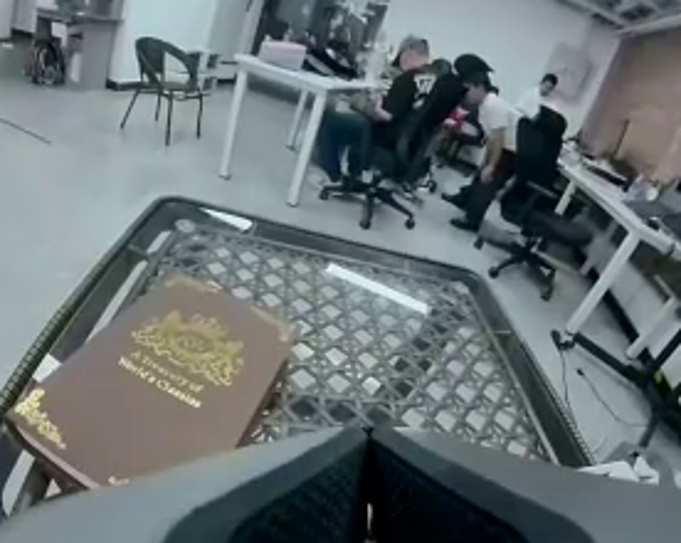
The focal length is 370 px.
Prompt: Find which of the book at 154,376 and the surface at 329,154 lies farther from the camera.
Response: The more distant is the surface at 329,154.

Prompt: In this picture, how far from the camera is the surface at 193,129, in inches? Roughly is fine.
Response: Maybe 113in.

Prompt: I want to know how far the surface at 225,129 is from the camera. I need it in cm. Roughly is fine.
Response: The depth is 306cm.

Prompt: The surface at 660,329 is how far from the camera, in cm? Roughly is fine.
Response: 183cm.

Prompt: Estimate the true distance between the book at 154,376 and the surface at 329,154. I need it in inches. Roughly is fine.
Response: About 93in apart.

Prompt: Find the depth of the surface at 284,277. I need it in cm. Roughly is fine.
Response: The depth is 53cm.

